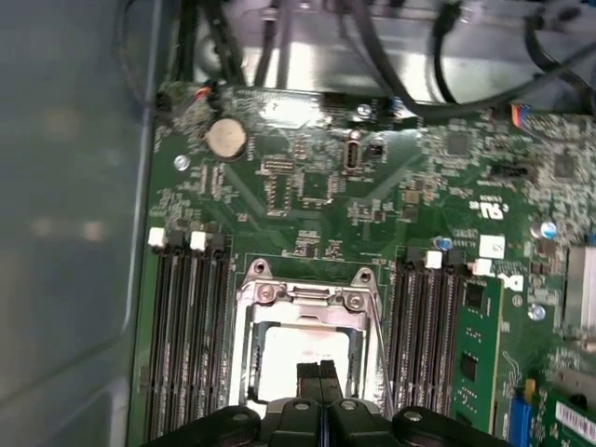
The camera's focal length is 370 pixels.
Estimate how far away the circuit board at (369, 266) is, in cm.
19.7
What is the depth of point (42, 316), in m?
0.125
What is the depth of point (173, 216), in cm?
19.7
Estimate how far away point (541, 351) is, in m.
0.194
